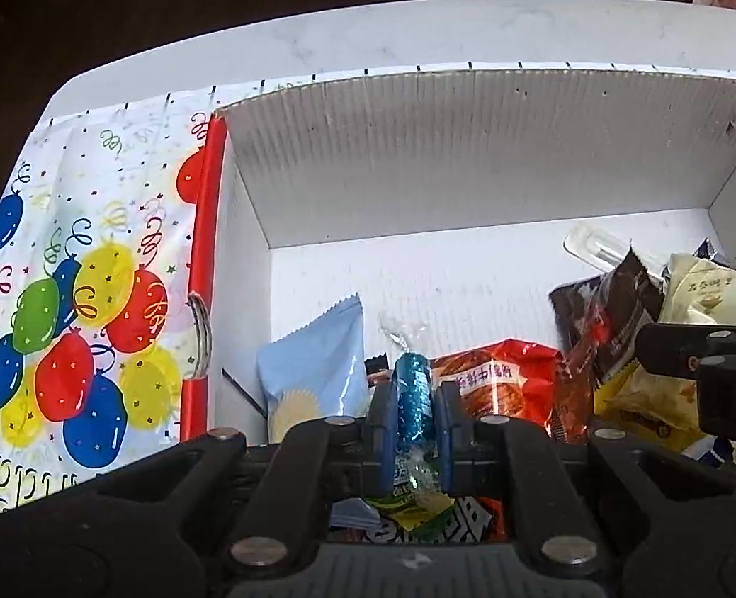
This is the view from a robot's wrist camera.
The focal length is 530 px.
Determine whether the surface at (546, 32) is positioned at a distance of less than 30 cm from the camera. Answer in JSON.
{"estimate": false}

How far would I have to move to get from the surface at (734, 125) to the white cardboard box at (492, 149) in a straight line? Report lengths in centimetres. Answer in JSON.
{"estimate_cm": 13.8}

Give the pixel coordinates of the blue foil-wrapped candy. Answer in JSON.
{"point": [411, 394]}

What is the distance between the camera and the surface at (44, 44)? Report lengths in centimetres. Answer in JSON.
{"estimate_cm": 169.9}

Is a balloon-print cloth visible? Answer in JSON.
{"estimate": true}

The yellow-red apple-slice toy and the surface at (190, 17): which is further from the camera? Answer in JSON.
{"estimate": null}

